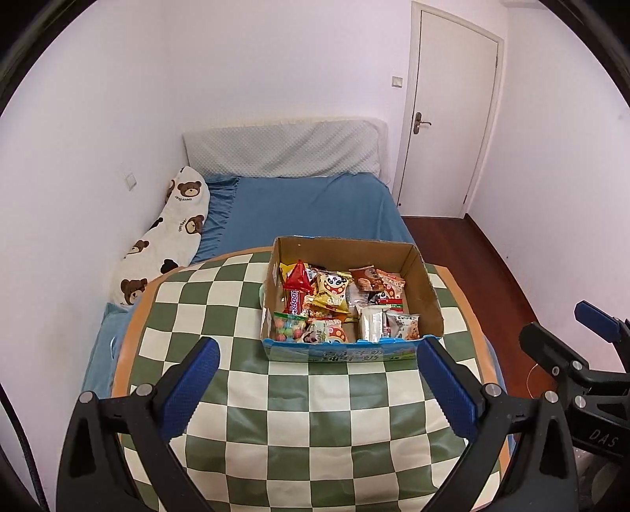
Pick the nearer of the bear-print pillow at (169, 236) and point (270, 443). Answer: point (270, 443)
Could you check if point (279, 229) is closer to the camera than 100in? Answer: yes
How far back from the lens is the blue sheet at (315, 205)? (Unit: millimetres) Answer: 1462mm
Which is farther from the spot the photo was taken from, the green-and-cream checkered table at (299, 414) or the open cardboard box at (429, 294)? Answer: the open cardboard box
